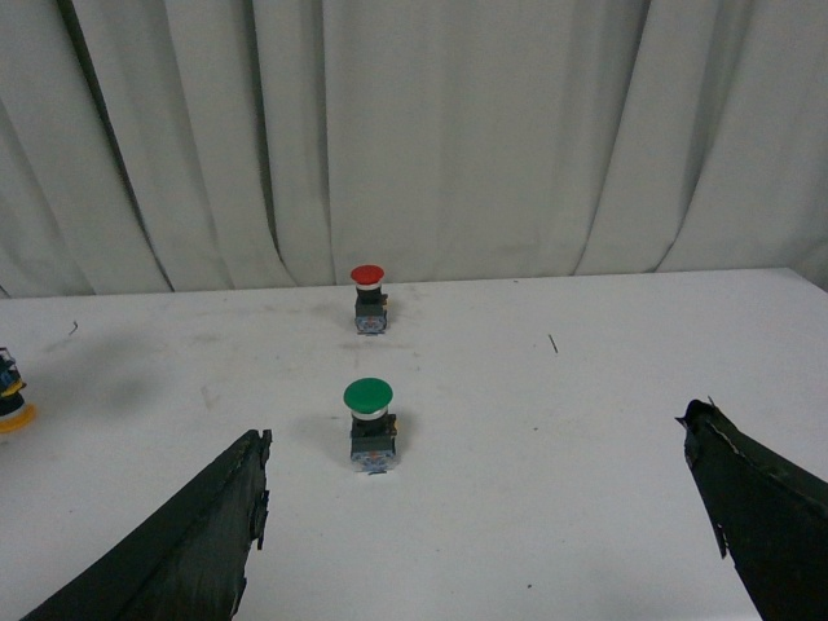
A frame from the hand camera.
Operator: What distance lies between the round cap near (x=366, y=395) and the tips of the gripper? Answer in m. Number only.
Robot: 0.306
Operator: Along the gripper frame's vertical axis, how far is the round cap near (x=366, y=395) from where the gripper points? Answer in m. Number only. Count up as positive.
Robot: -0.184
